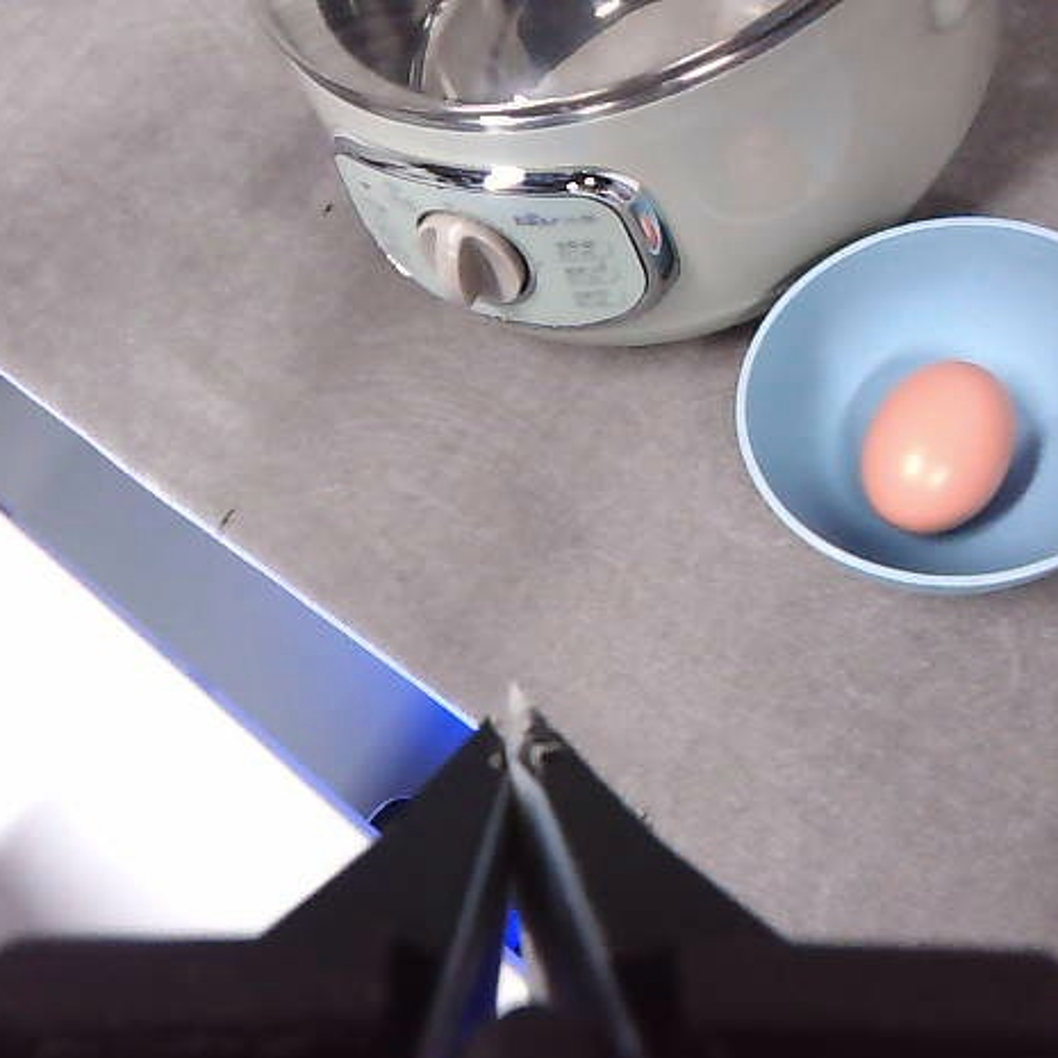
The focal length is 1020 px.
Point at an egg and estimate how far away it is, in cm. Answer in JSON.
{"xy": [938, 447], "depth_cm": 31.5}
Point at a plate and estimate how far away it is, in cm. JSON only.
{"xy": [795, 490], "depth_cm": 33.3}
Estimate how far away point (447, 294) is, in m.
0.356
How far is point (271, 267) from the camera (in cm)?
48.3
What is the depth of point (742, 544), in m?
0.363
